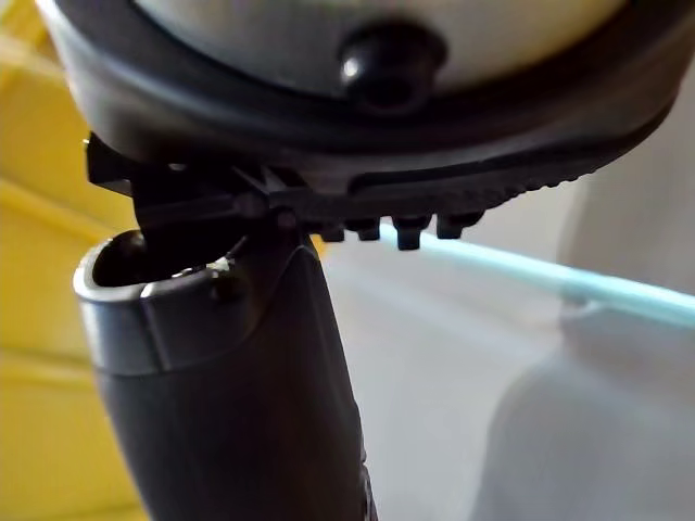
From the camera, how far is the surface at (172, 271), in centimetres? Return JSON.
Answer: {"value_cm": 7.1}
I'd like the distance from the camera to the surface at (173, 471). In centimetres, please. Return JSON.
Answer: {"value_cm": 6.2}
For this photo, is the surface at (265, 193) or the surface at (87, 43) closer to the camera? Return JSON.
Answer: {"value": "surface at (87, 43)"}
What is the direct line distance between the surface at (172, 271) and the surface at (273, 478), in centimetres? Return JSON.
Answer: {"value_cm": 4.7}
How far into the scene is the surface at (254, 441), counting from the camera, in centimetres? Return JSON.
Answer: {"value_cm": 6.3}
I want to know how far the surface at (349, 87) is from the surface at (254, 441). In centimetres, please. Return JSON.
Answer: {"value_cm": 6.5}
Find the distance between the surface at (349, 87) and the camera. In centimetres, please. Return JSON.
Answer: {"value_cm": 4.9}
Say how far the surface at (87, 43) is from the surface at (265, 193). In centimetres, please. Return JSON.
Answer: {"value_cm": 3.5}
